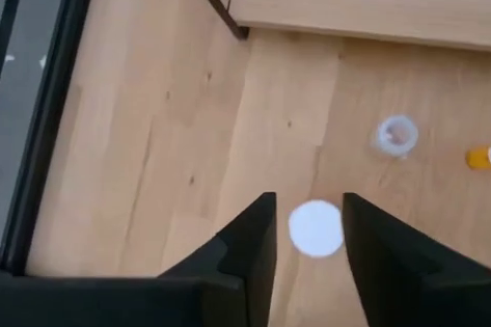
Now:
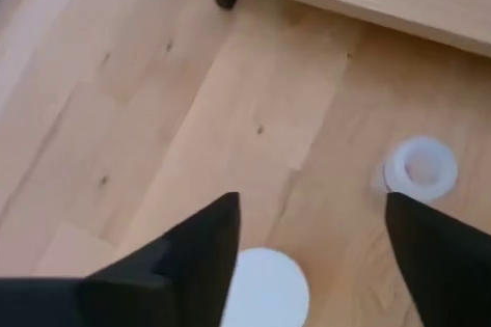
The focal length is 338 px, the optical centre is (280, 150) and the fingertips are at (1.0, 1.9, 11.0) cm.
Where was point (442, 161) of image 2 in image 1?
[409, 128]
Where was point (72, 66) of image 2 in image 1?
[145, 105]
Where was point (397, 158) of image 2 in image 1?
[381, 130]
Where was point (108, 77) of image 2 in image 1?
[173, 107]
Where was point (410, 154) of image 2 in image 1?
[389, 126]
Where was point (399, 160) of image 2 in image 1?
[382, 131]
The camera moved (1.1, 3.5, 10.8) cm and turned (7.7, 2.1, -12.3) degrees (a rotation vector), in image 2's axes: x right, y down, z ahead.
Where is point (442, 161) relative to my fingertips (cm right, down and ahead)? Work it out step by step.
Match in image 1: (409, 128)
Lens distortion: small
Corrected for the turn = (409, 128) rotated by (-7.7, -2.1, 12.3) degrees = (393, 200)
Parallax in x = 393 − 442 = -49 px
Pixels from centre = 393 − 280 = 113 px
Depth = (focal length × move right − pixels from centre × move ahead) / parallax = (338 × 1.1 − 113 × 10.8) / (-49) = (371.8 − 1220.4) / (-49) = -848.6 / (-49) = 17.3 cm
Right of the camera = (x − centre x) × depth / focal length = (442 − 280) × 17.3 / 338 = 8.3 cm
Down from the camera = (y − centre y) × depth / focal length = (161 − 150) × 17.3 / 338 = 0.6 cm
From the fingertips = (right, down, depth) − fingertips = (8.3, 0.6, 17.3) − (1.0, 1.9, 11.0) = (7.3, -1.3, 6.3) cm
Between the fingers? no
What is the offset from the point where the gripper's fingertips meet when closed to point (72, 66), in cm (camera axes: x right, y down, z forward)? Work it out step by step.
Match in image 1: (145, 105)
Lens distortion: small
Corrected for the turn = (145, 105) rotated by (-7.7, -2.1, 12.3) degrees = (141, 121)
Parallax in x = 141 − 72 = 69 px
Pixels from centre = 141 − 280 = -139 px
Depth = (focal length × move right − pixels from centre × move ahead) / parallax = (338 × 1.1 − (-139) × 10.8) / 69 = (371.8 − (-1501.2)) / 69 = 1873 / 69 = 27.1 cm
Right of the camera ≈ -17.0 cm
Down from the camera ≈ -6.8 cm
From the fingertips = (right, down, depth) − fingertips = (-17.0, -6.8, 27.1) − (1.0, 1.9, 11.0) = (-18.0, -8.7, 16.1) cm
Between the fingers? no
